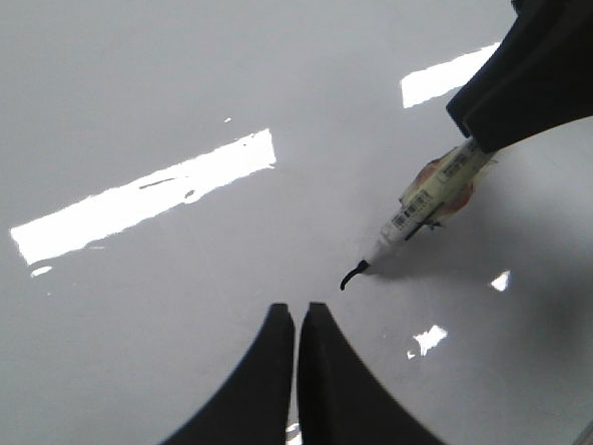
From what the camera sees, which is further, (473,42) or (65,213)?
(473,42)

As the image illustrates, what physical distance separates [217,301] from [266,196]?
63mm

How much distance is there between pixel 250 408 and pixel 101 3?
293 millimetres

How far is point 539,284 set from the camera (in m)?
0.30

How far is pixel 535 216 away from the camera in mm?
322

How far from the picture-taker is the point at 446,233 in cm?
29.3

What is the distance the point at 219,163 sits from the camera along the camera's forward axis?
26.5cm

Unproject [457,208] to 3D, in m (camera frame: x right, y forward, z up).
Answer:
(0.083, 0.254, 0.007)

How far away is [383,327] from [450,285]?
0.170 ft

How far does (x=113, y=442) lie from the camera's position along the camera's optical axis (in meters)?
0.19

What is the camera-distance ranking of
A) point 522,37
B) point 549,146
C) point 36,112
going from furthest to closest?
point 549,146
point 36,112
point 522,37

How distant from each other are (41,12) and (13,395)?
8.13 inches

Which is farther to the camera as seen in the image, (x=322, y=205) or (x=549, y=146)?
(x=549, y=146)

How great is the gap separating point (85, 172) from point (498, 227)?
9.40 inches

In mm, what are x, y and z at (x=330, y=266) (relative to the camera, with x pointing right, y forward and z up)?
(17, 257, -22)

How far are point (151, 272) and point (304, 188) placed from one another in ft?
0.31

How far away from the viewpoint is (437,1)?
407 mm

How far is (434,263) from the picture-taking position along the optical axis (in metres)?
0.28

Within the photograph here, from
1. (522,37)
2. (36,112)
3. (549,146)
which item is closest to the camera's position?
(522,37)

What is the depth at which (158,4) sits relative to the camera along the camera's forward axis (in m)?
0.31

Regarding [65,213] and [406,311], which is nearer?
[65,213]

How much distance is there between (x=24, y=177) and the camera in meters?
0.23

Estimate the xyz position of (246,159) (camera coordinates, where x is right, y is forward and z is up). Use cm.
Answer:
(-2.7, 27.1, 3.5)
